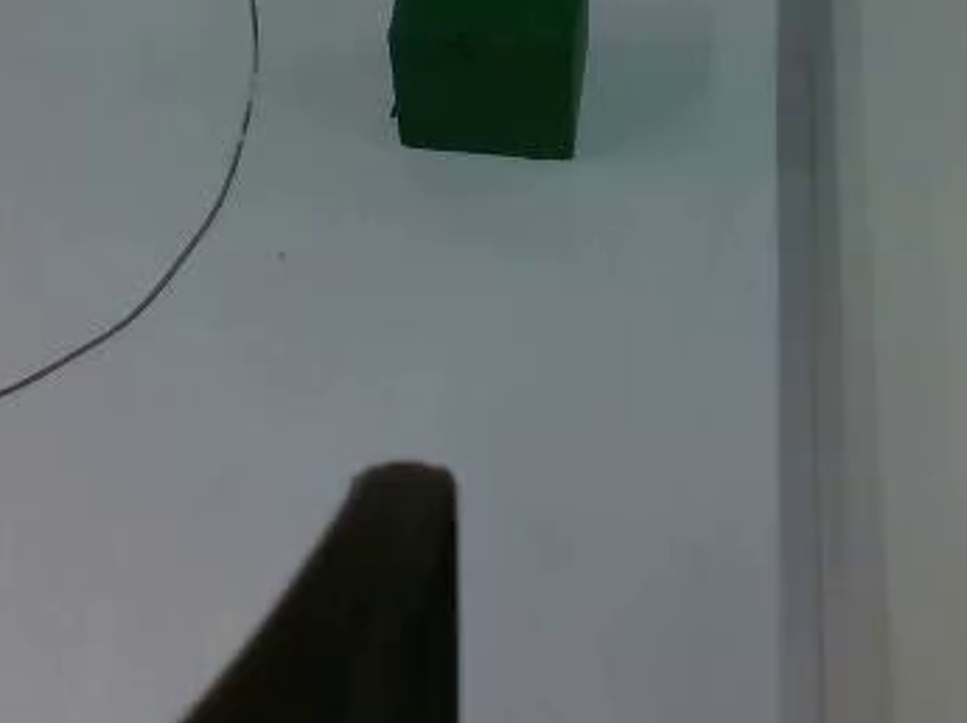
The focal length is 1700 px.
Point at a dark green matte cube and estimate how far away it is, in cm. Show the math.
Location: (489, 15)
Edges: (390, 26), (586, 42)
Span in pixels = √((586 - 390)² + (42 - 26)²) = 197 px
True span ≈ 5.2 cm
Distance from the camera = focal length × true span / span in pixels = 1700 × 5.2 / 197 = 44.9 cm
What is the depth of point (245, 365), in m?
0.444
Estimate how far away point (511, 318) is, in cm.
45.0
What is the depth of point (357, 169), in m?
0.486
